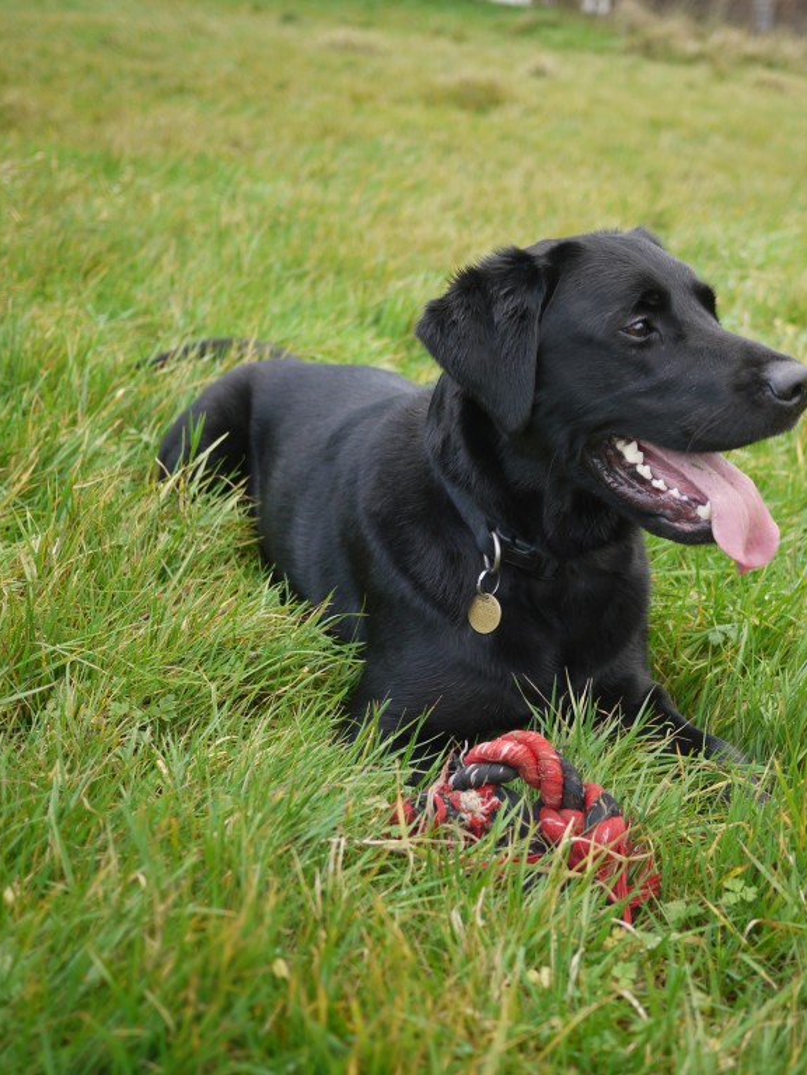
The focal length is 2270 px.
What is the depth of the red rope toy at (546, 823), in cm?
144.4
